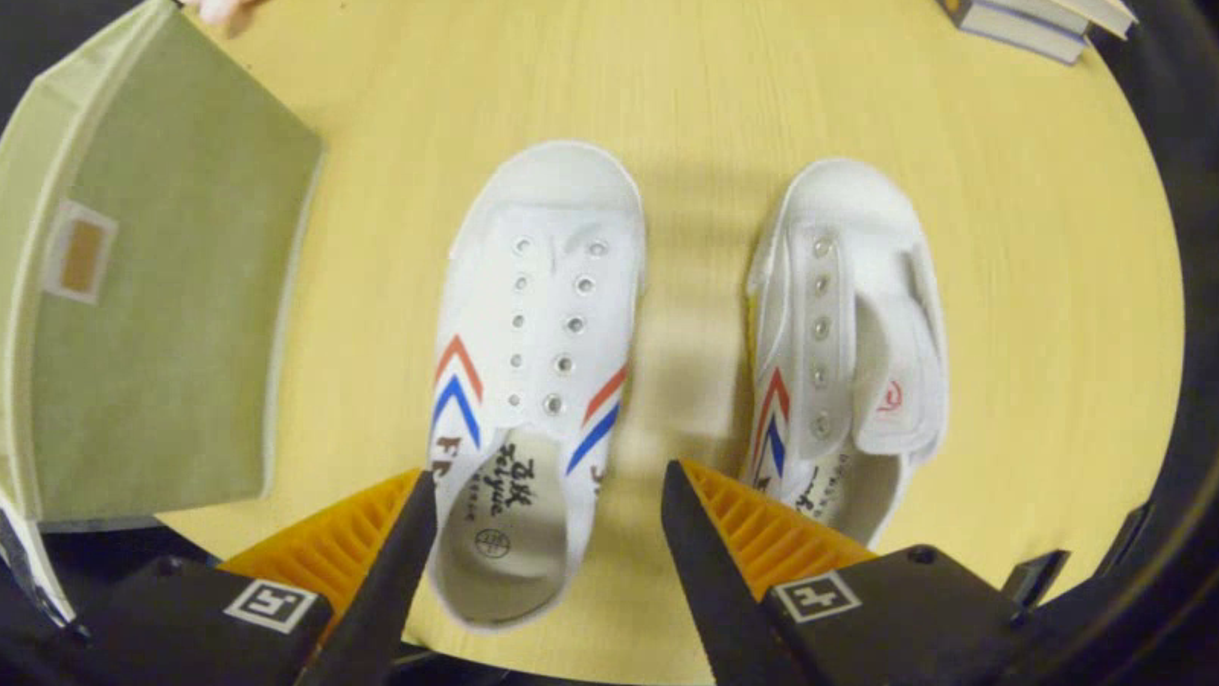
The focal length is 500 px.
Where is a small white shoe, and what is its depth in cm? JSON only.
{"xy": [546, 253], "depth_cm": 19.7}
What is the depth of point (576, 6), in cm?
29.9
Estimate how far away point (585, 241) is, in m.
0.195
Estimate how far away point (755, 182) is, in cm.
24.0
